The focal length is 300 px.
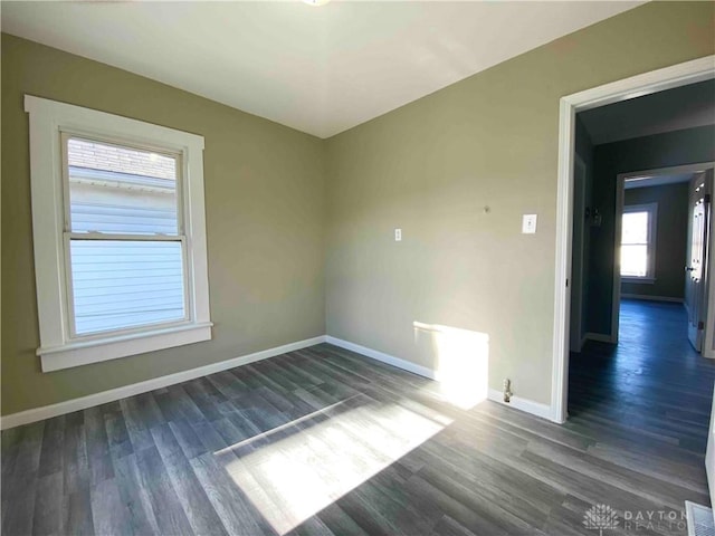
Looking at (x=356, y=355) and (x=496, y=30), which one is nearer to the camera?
(x=496, y=30)

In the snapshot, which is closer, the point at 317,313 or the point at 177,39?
the point at 177,39

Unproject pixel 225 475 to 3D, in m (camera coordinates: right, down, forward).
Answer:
(-0.73, 1.14, 1.65)

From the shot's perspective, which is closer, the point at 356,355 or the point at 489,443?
the point at 489,443

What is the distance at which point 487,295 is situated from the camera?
2465 millimetres

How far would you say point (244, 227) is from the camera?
125 inches

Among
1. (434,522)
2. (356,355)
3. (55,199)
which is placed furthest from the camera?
(356,355)

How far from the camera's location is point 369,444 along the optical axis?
1903 millimetres

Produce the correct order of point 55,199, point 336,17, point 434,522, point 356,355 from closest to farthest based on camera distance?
point 434,522 < point 336,17 < point 55,199 < point 356,355

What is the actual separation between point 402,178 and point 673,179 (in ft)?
22.8

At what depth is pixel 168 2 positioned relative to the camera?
1750mm

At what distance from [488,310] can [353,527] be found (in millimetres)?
1765

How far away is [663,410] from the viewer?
2.26 meters

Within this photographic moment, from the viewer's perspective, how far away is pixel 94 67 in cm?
230

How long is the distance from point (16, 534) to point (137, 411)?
3.40ft

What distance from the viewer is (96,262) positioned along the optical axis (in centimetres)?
240

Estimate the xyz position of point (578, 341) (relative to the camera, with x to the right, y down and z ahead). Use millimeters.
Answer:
(2662, 883, 3623)

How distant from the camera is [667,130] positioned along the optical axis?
357 centimetres

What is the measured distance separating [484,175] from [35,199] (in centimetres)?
331

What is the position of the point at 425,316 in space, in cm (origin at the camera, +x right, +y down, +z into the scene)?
(66, 47, 292)

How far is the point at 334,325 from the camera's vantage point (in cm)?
394

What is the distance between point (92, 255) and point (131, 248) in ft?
0.85

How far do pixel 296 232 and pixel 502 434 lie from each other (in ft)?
9.35
